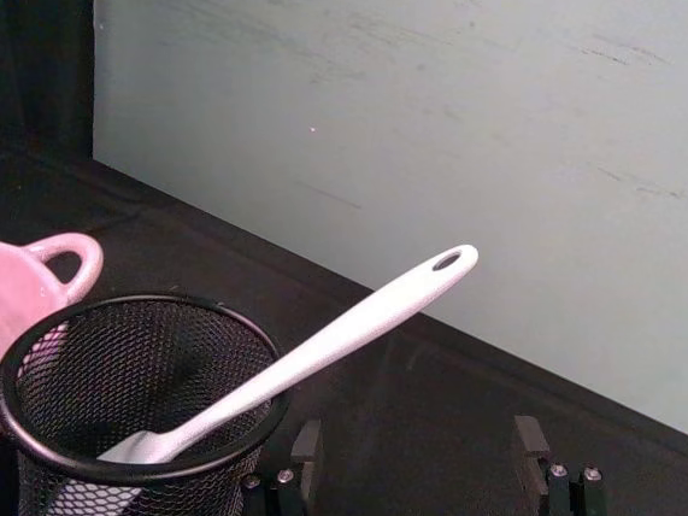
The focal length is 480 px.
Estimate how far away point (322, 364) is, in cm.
16.5
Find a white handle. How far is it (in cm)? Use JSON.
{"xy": [418, 287], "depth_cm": 15.4}
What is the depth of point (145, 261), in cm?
38.1
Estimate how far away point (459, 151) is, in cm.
67.9
